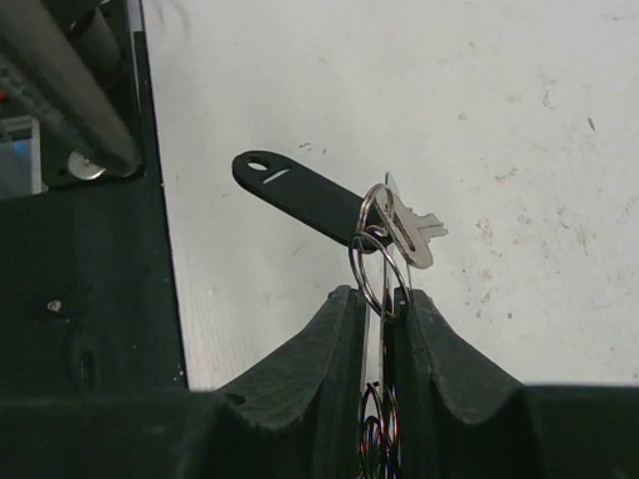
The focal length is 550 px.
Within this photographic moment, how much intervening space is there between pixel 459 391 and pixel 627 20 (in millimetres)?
526

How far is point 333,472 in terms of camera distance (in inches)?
3.13

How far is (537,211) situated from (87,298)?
32.8 centimetres

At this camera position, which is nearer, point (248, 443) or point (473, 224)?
point (248, 443)

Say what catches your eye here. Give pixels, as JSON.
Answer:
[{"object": "key", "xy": [410, 233]}]

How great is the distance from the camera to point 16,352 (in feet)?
1.235

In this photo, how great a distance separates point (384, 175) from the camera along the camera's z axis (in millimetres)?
419

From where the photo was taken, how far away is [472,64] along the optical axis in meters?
0.455

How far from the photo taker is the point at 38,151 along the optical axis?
0.432m

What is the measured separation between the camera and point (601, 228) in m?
0.397

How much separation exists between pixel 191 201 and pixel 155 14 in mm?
182

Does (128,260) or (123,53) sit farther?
(123,53)

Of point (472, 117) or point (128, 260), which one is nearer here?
point (128, 260)

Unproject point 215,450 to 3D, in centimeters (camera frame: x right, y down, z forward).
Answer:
(-0.7, 1.4, 3.7)

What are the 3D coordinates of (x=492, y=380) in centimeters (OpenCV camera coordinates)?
(2.6, 2.2, 8.1)

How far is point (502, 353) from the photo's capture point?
14.42 inches

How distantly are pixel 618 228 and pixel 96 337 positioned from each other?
0.383 metres

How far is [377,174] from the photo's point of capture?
0.419 m
